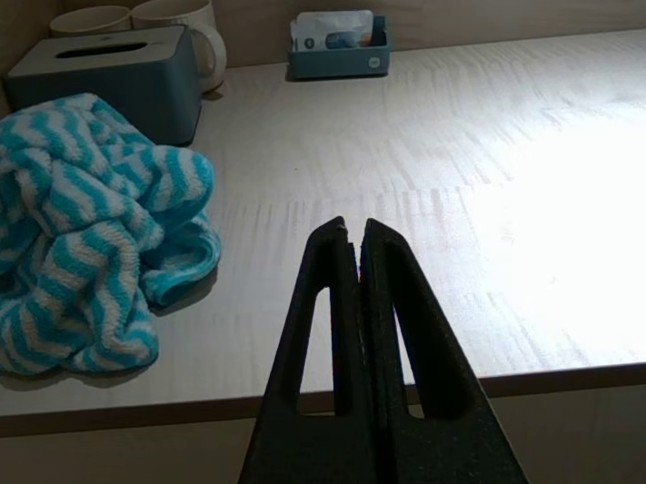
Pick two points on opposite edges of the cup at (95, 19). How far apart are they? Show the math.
Real span ≈ 8.5 cm
Endpoints: (49, 26), (130, 15)
Span in pixels = √((130 − 49)² + (26 − 15)²) = 82 px
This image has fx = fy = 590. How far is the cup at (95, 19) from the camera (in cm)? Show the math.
Distance = focal length × real span ÷ span in pixels = 590 × 8.5 ÷ 82 = 61.2 cm
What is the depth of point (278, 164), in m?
0.534
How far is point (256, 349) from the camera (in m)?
0.359
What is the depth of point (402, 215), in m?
0.452
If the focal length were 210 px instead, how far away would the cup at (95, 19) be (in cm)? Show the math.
Distance = focal length × real span ÷ span in pixels = 210 × 8.5 ÷ 82 = 21.8 cm
